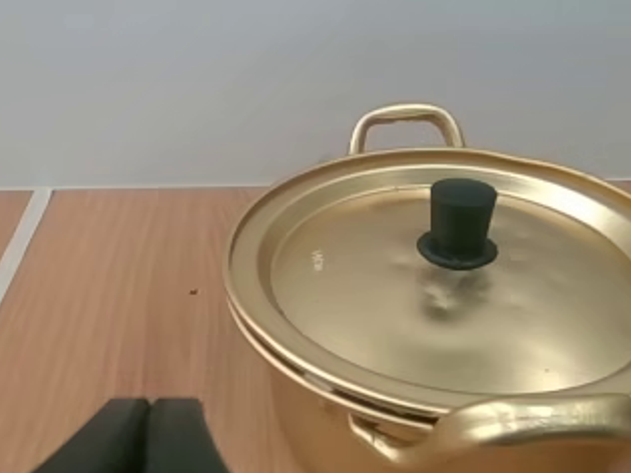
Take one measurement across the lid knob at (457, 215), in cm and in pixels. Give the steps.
Actual span ≈ 3.1 cm
Opposite edges: (457, 179), (457, 269)
Span in the image = 269 − 179 = 90 px
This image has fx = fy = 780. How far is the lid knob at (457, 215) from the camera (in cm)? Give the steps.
Distance from the camera = focal length × actual span / span in the image = 780 × 3.1 / 90 = 26.9 cm
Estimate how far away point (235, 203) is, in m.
0.477
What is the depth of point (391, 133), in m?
0.475
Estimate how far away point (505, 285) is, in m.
0.260
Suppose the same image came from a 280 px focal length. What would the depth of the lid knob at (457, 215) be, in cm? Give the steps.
Distance from the camera = focal length × actual span / span in the image = 280 × 3.1 / 90 = 9.6 cm
